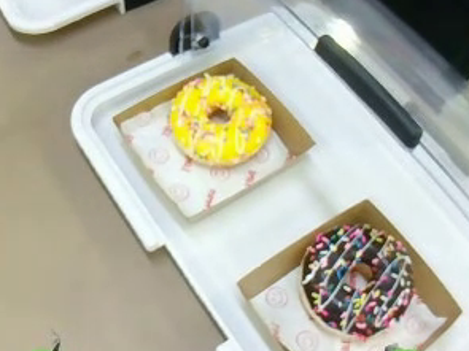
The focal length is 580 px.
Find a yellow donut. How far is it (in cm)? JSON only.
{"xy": [221, 119], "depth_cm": 52.7}
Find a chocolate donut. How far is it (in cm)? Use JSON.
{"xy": [356, 269], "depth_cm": 44.8}
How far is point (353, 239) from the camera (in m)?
0.457
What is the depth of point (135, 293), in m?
0.479
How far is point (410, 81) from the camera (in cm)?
35.5
